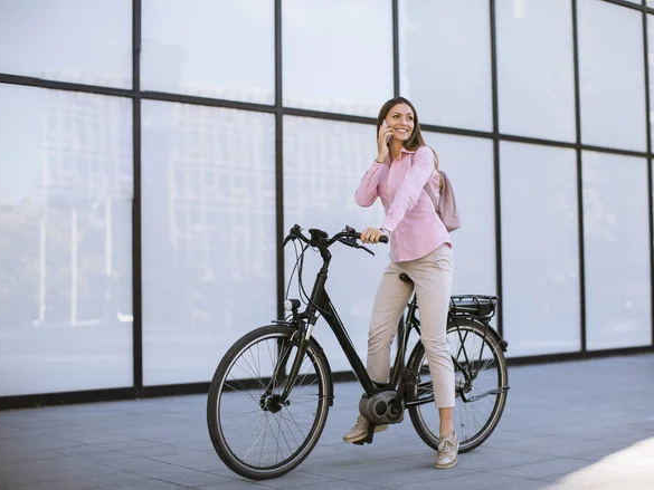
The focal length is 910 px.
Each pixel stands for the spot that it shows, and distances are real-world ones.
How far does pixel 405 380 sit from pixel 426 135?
5417mm

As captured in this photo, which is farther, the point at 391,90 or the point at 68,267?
the point at 391,90

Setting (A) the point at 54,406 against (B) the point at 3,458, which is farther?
(A) the point at 54,406

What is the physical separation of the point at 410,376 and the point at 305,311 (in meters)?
0.73

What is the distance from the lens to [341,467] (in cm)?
464

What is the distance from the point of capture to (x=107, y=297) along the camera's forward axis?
7.62 m

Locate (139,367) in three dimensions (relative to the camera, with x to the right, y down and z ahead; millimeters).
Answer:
(-1594, 1044, 7716)

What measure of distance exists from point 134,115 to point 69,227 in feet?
3.73

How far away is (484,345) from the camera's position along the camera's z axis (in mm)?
5113

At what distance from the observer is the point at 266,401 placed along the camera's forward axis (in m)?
4.21

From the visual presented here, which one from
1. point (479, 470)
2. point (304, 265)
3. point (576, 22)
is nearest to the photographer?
point (479, 470)

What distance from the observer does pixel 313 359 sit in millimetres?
4383

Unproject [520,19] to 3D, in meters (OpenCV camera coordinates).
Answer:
(2.30, -2.69, 10.81)

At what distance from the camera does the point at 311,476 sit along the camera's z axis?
14.4 ft

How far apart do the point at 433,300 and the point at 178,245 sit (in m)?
3.81

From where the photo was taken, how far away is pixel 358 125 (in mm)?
9297

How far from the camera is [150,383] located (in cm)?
779

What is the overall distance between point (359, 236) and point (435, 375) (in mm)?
900

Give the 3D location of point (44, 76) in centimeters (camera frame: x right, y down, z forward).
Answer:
(-231, -138, 742)

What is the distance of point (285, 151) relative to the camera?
8703 mm

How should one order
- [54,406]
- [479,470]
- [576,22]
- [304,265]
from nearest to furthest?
[479,470] → [54,406] → [304,265] → [576,22]

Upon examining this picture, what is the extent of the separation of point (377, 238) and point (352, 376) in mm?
5118

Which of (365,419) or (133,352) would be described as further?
(133,352)
